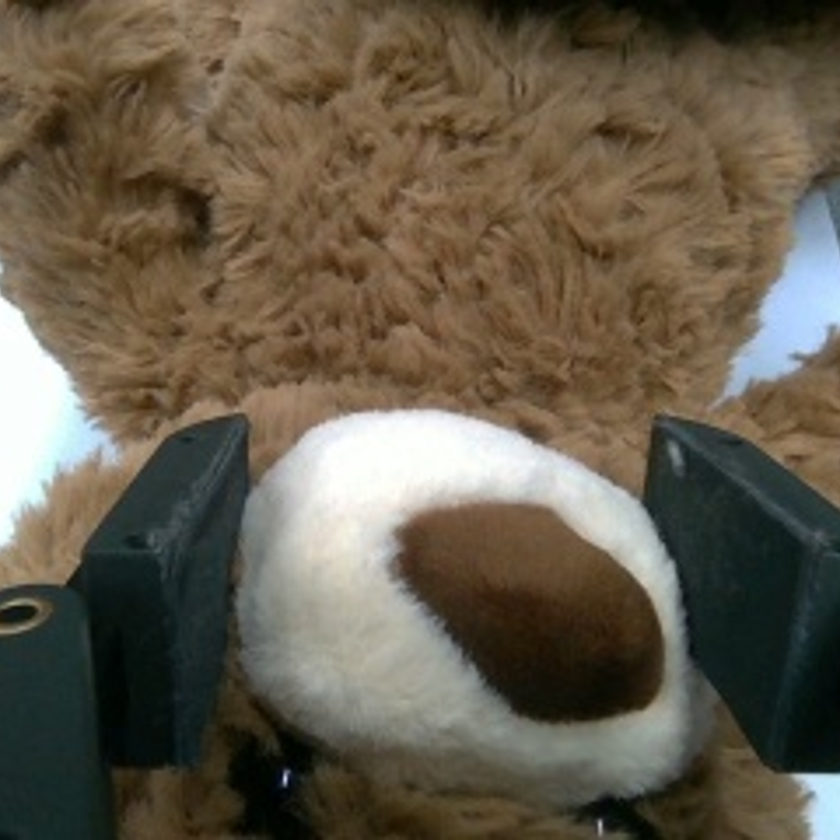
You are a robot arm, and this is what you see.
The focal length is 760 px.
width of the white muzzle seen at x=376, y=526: 5.2 cm
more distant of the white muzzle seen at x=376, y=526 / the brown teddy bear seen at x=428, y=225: the brown teddy bear
